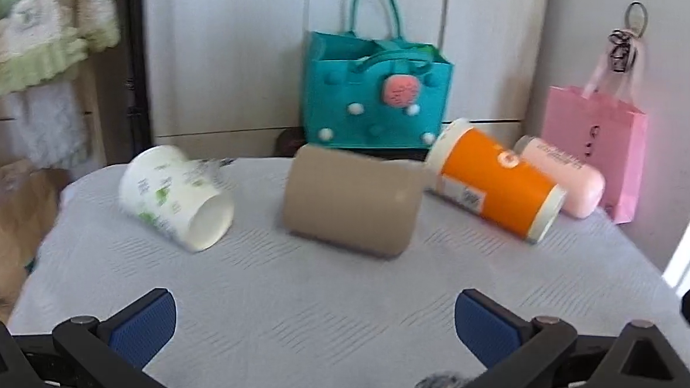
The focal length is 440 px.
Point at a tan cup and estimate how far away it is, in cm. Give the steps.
Position in the image: (342, 197)
Edges: (286, 185), (416, 215)
Size in the image = √((416 - 286)² + (215 - 185)²) = 133 px
Real size ≈ 10.5 cm
Distance = focal length · real size / size in the image = 440 · 10.5 / 133 = 34.7 cm
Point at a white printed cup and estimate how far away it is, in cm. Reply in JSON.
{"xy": [166, 190], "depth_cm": 33.8}
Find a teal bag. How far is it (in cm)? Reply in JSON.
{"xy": [349, 87], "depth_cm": 82.1}
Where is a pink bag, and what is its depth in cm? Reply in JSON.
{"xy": [590, 123], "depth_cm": 87.3}
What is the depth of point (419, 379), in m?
0.257
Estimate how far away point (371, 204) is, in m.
0.337
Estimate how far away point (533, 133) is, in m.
1.193
